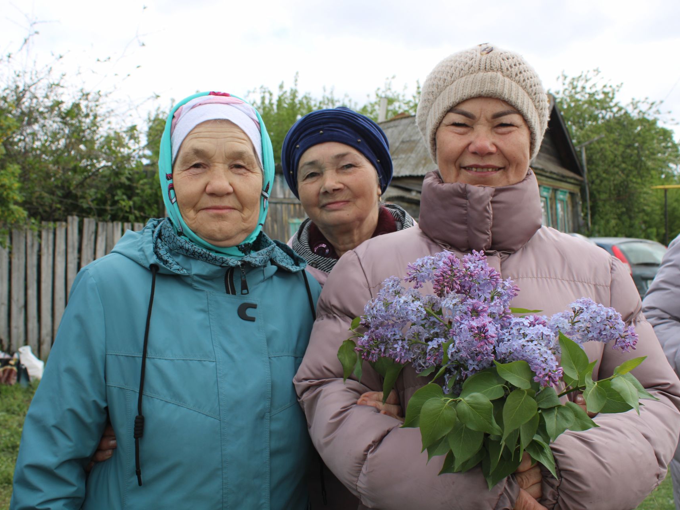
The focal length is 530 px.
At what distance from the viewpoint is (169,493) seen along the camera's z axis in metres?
1.61

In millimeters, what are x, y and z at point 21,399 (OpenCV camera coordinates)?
(-3181, 1437, 5229)

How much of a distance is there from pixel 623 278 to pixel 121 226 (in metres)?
6.51

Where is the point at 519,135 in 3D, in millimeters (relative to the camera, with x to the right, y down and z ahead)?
(631, -419, 1854)

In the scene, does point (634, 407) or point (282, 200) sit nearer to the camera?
point (634, 407)

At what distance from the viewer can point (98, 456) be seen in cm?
167

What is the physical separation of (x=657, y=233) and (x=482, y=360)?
3006 centimetres

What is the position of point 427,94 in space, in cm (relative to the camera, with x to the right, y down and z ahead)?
(33, -61, 200)

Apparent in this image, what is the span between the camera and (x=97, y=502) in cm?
163

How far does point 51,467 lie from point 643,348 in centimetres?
178

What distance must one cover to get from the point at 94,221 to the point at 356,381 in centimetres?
603

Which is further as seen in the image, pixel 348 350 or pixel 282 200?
pixel 282 200

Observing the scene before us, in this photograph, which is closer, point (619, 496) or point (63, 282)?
point (619, 496)

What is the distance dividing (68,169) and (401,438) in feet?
21.5

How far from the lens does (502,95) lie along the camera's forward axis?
1.82 metres

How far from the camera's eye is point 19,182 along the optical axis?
19.1ft

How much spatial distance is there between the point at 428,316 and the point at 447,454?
0.32 m

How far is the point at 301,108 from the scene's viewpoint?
29.7m

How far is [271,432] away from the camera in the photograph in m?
1.74

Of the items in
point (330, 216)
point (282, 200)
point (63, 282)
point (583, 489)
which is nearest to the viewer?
point (583, 489)

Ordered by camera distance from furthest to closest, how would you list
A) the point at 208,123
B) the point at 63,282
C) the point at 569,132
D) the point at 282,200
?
the point at 569,132 > the point at 282,200 > the point at 63,282 > the point at 208,123

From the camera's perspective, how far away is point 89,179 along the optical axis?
6834mm

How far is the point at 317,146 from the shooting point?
261cm
